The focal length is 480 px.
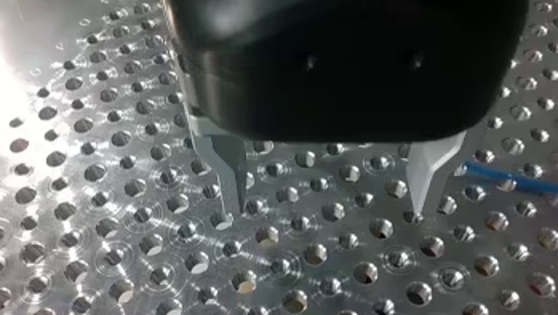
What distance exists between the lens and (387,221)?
190 mm

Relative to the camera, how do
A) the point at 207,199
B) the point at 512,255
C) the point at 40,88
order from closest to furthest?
the point at 512,255 < the point at 207,199 < the point at 40,88

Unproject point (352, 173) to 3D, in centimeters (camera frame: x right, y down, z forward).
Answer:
(3.1, 0.7, 20.4)

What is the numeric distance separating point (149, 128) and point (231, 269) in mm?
80

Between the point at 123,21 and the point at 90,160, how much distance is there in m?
0.09

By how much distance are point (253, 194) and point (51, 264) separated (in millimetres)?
81

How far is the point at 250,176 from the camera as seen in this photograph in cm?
20.5

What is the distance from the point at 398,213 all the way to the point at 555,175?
2.69 inches

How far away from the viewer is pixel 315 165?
20.7 cm

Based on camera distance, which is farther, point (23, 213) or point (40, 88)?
point (40, 88)

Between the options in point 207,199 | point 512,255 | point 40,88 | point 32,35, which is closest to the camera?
point 512,255

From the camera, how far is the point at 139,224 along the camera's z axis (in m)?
0.20

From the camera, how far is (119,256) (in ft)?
0.61

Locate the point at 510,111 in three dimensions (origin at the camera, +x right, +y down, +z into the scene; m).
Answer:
(0.105, -0.021, 0.220)

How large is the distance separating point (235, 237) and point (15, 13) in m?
0.19

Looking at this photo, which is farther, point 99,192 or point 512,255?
point 99,192

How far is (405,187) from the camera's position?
7.84 inches

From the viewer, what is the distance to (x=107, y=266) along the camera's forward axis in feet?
0.61

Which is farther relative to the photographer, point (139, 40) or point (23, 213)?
point (139, 40)

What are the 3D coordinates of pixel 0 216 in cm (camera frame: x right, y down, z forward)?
(-11.3, 2.4, 20.0)

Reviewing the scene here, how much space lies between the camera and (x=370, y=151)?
0.21 metres

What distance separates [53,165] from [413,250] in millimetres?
155

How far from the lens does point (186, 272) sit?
0.598ft
